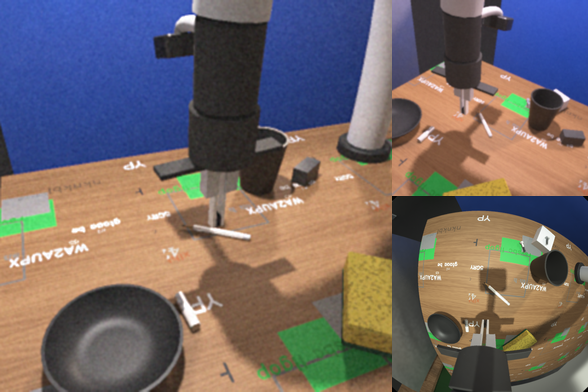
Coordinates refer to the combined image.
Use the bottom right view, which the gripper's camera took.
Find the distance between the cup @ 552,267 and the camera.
About 165 mm
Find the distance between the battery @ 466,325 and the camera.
About 231 mm
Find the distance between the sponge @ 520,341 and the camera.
About 228 mm
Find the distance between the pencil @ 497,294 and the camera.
About 210 mm
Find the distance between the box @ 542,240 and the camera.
About 150 mm
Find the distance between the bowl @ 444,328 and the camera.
About 243 mm
